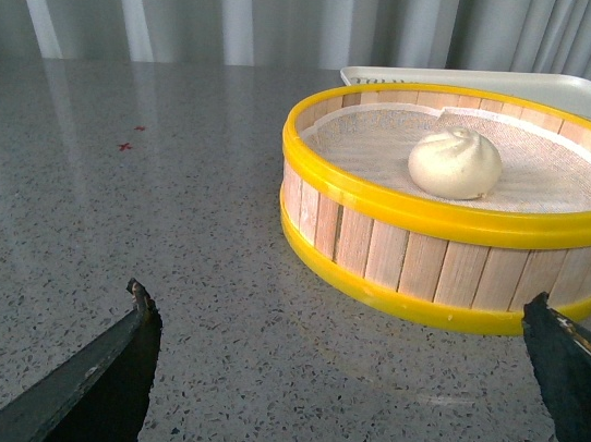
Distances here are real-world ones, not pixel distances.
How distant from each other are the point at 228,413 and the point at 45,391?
11.4cm

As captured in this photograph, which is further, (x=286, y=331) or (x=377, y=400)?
(x=286, y=331)

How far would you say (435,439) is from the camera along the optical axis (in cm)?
16.5

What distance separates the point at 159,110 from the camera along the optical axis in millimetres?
483

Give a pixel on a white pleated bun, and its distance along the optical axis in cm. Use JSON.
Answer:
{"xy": [455, 163], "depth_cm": 26.1}

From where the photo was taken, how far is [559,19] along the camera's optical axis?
2.166 feet

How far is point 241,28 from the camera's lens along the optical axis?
666 mm

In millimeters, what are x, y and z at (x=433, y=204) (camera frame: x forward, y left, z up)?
(190, -60, 7)

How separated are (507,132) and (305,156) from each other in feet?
0.690

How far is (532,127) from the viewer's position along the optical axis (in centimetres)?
34.0

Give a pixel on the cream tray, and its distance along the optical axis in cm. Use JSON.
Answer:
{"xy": [562, 90], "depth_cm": 66.5}

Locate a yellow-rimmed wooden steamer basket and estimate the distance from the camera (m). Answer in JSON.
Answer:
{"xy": [431, 264], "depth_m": 0.200}

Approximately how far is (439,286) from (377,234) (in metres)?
0.038

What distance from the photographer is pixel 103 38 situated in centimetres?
68.4

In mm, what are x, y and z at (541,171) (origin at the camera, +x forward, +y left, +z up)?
(316, -181, 36)

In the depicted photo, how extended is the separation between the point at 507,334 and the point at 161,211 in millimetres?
224

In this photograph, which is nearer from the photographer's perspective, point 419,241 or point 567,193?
point 419,241

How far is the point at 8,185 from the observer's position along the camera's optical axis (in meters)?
0.323

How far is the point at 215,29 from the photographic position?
0.683 m

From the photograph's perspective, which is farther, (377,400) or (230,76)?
(230,76)
